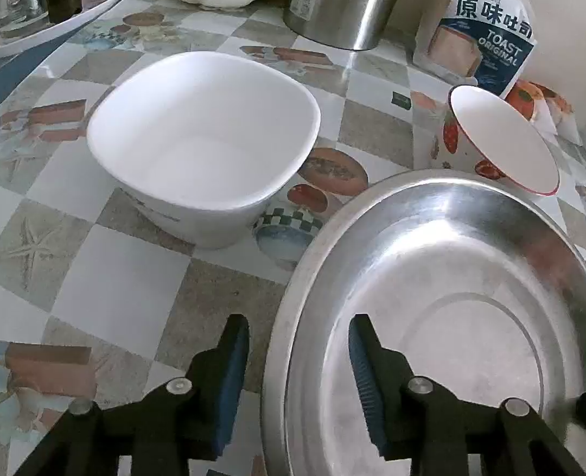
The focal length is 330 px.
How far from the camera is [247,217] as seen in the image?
0.505ft

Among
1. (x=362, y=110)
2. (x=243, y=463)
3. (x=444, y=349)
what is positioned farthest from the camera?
(x=362, y=110)

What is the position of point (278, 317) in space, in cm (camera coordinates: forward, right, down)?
(11.0, -0.5, 2.7)

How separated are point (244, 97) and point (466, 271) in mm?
168

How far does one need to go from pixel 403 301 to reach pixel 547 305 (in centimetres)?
11.1

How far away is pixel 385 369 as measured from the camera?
85 mm

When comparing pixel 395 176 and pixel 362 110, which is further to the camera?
pixel 362 110

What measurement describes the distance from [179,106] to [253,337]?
0.480 ft

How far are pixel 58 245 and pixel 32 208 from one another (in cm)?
4.0

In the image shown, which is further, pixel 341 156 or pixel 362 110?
pixel 362 110

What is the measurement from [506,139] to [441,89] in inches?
5.03

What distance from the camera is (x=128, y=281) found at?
166 millimetres

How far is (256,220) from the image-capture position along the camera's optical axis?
0.651 ft

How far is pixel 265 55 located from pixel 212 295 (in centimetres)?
24.5

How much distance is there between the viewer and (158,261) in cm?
17.5

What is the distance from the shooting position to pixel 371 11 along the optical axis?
303mm

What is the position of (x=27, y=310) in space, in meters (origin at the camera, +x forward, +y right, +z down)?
(0.142, -0.151, 0.041)

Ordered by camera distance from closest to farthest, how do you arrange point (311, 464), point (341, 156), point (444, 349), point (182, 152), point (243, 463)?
1. point (311, 464)
2. point (243, 463)
3. point (444, 349)
4. point (182, 152)
5. point (341, 156)

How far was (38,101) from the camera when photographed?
215 mm

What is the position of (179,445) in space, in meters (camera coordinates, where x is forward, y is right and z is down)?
(0.059, -0.025, 0.044)

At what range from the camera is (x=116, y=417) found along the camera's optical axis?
68mm

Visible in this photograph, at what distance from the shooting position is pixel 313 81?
0.935ft
